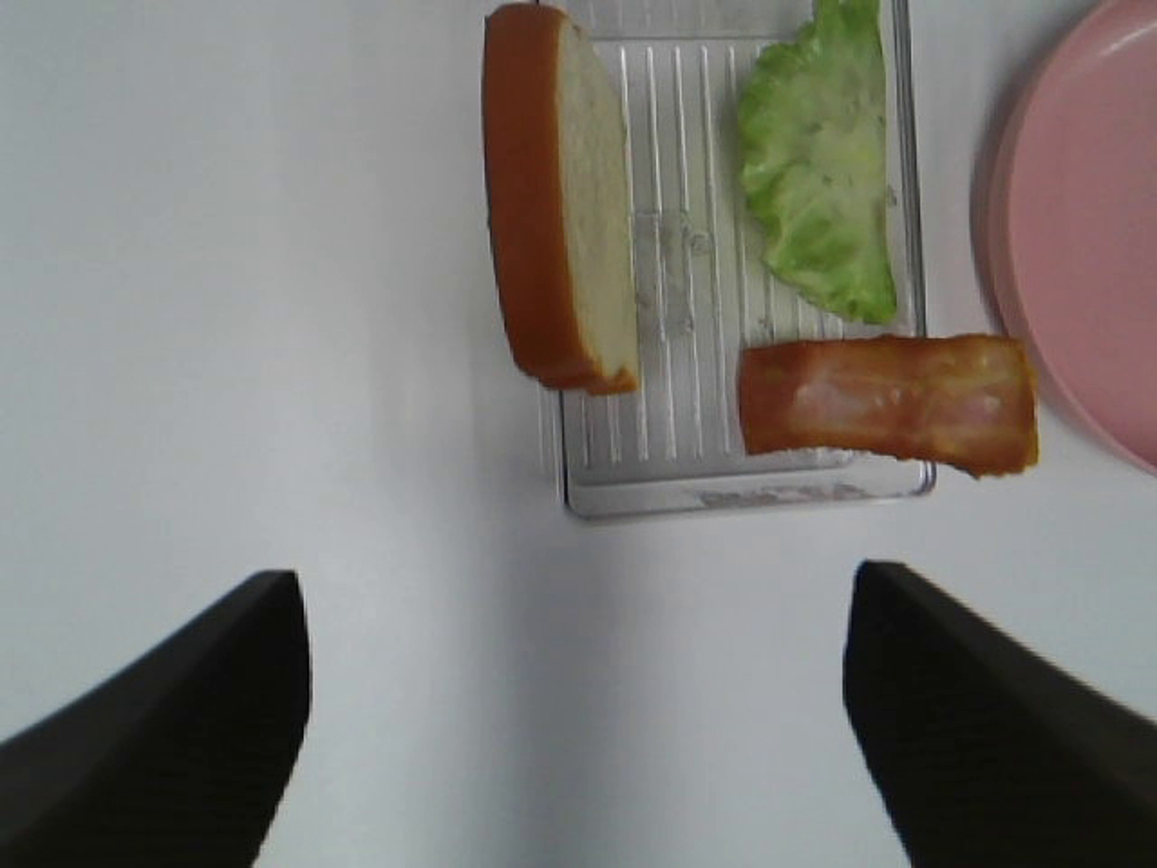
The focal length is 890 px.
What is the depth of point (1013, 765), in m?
0.08
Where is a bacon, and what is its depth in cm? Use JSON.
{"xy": [933, 398], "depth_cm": 30.7}
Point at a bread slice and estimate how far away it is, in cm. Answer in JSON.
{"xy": [552, 113], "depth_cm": 22.0}
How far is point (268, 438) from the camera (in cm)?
33.1
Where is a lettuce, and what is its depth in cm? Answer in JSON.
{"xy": [814, 179], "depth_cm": 30.9}
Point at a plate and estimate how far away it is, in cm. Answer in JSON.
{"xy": [1074, 176], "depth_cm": 37.3}
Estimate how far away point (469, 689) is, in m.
0.34
